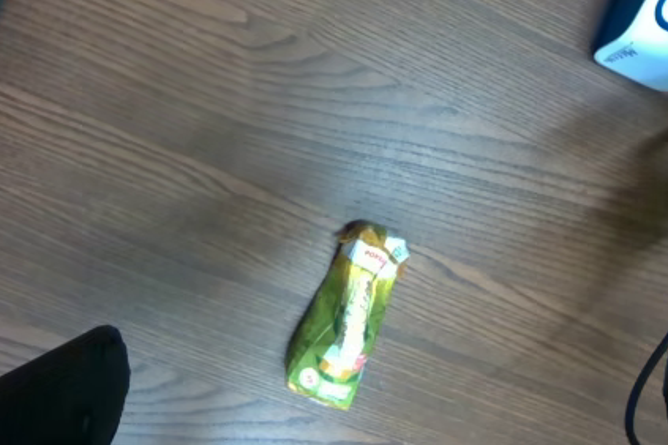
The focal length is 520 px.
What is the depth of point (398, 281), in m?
0.431
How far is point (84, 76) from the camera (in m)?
0.382
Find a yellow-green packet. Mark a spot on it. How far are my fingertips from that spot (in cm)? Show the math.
Where the fingertips would meet: at (383, 357), depth ~ 9.5 cm
Yellow-green packet: at (330, 347), depth ~ 37.8 cm
Ahead = object depth - fingertip depth = 37.8 - 9.5 = 28.3 cm
Right of the fingertips ~ -4.2 cm
Down from the fingertips ~ 9.3 cm
Distance = sqrt(ahead**2 + right**2 + down**2) = sqrt(28.3**2 + (-4.2)**2 + 9.3**2) = 30.1 cm
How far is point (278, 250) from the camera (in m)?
0.412
